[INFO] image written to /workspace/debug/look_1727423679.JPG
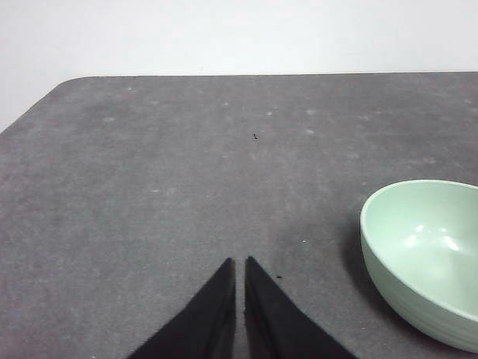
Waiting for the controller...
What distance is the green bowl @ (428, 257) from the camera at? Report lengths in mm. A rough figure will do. 284 mm.
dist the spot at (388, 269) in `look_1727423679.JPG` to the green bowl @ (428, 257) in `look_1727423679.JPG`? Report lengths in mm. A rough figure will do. 97 mm.
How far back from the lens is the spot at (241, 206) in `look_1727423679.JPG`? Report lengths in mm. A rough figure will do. 350 mm.
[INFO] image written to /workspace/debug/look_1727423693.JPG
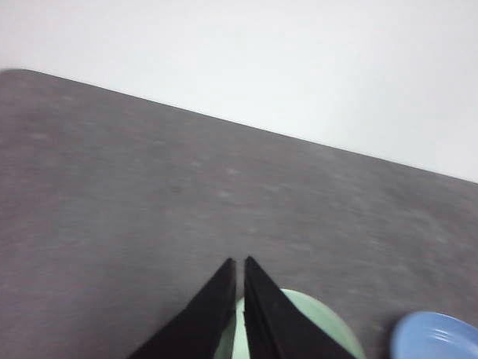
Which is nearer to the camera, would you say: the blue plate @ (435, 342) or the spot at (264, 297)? The spot at (264, 297).
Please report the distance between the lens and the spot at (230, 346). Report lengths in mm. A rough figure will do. 105 mm.
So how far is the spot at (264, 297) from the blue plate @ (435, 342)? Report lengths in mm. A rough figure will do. 471 mm.
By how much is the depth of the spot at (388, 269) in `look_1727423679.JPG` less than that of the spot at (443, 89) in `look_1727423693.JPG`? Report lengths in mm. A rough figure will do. 593 mm.
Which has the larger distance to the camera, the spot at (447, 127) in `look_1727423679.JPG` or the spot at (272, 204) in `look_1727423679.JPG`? The spot at (447, 127) in `look_1727423679.JPG`.
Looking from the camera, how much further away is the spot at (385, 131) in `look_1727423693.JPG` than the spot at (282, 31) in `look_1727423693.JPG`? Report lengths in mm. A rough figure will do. 165 mm.
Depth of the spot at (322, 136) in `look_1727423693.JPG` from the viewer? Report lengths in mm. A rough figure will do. 846 mm.
